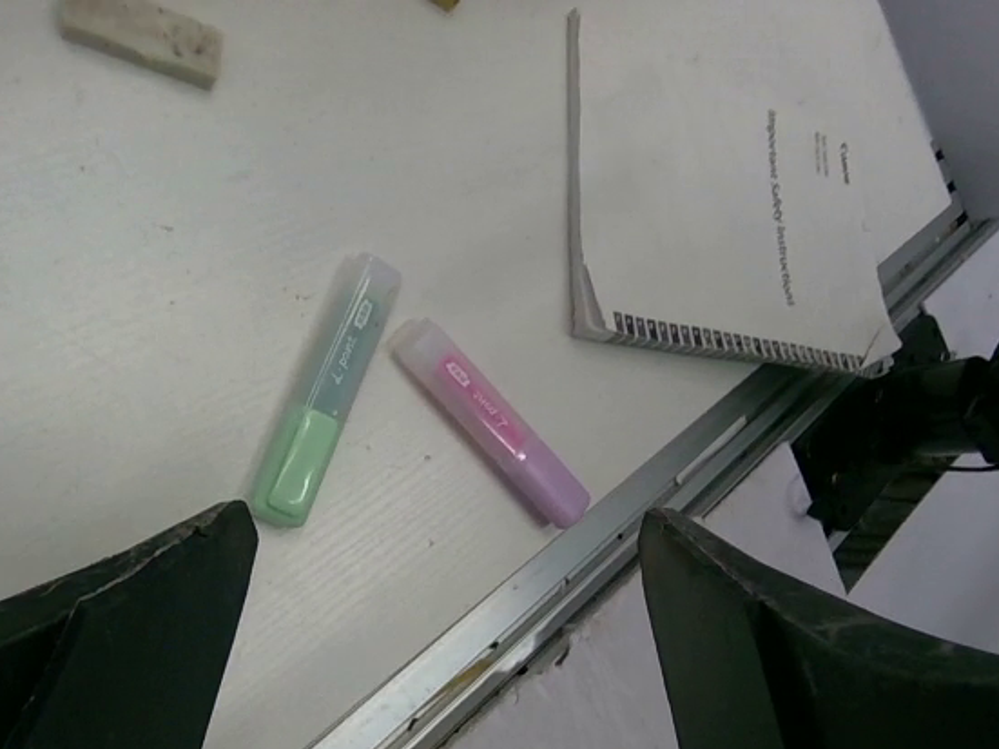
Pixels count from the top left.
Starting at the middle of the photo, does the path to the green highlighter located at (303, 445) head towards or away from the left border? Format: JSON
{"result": "towards"}
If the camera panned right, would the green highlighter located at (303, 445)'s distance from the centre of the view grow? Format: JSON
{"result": "yes"}
